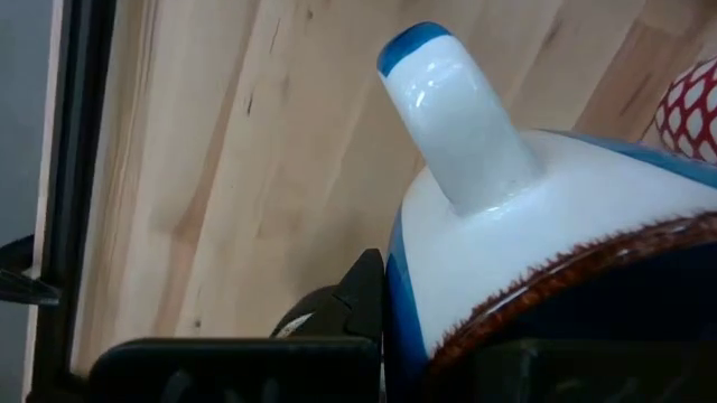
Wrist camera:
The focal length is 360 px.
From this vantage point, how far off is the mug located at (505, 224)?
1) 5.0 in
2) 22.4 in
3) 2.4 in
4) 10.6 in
3
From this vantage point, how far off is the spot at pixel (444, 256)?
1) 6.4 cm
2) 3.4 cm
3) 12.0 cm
1
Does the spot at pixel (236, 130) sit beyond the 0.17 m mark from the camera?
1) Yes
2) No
1
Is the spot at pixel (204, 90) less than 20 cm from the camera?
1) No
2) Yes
1
